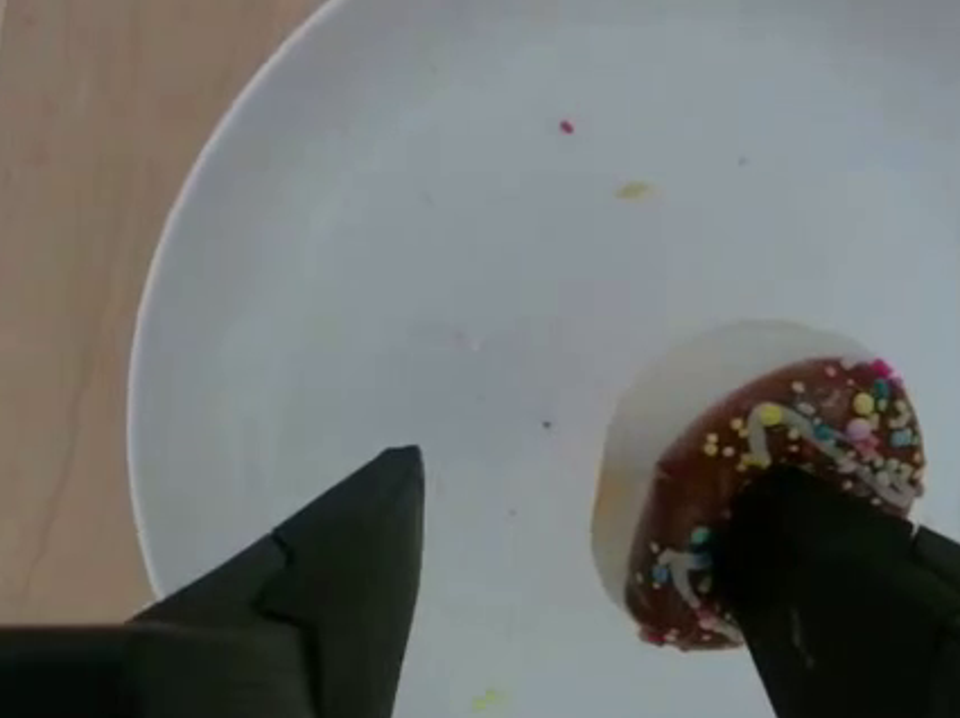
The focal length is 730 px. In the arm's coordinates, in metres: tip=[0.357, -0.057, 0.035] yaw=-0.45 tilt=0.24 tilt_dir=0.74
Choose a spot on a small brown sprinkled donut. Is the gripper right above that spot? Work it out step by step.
Small brown sprinkled donut: at (723, 454)
Where the gripper would land: (527, 406)
Offset right in the image ≈ 0.019 m
Offset up in the image ≈ 0.005 m (measured parallel to the ground, though from here the point appears below the landing spot)
Image right, in the arm's axes = (cos(yaw), sin(yaw)) = (cos(-0.45), sin(-0.45)) = (0.900, -0.435)
Image up, in the arm's axes = (-sin(yaw), cos(yaw)) = (0.435, 0.900)
Move = offset right * image right + offset up * image up = 0.019 * (0.900, -0.435) + 0.005 * (0.435, 0.900) = (0.019, -0.004) m
Target = tip + move = (0.357, -0.057) + (0.019, -0.004) = (0.376, -0.061) m
Length of the move = sqrt(0.019^2 + (-0.004)^2) = 0.019 m
Lined up (within 0.02 m)? 0.019 < 0.02, so yes
